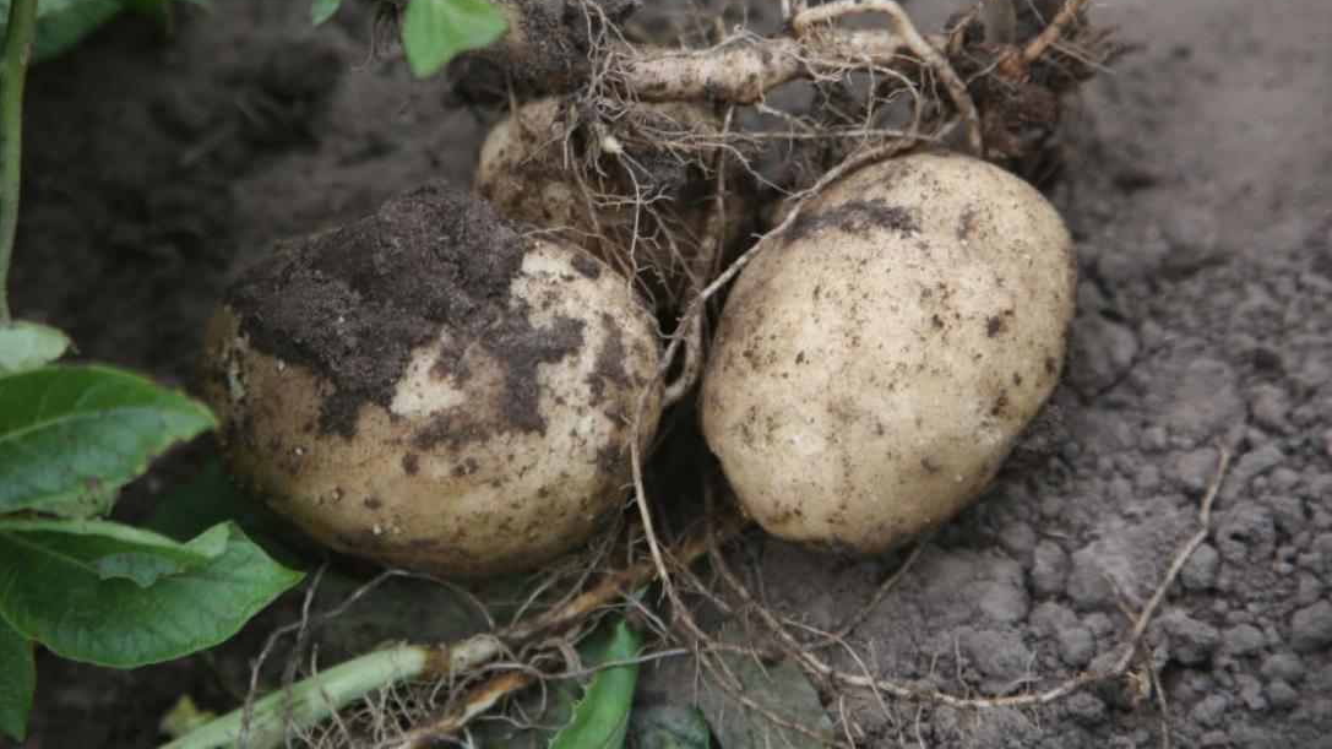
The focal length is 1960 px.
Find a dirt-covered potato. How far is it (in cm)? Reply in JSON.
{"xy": [434, 387], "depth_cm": 37.4}
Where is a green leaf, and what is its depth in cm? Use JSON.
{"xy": [36, 440], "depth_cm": 33.1}
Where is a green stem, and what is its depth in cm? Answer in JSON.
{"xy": [14, 107], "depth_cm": 37.1}
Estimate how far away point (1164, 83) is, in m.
0.448
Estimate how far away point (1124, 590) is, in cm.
38.0
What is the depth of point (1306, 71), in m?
0.431
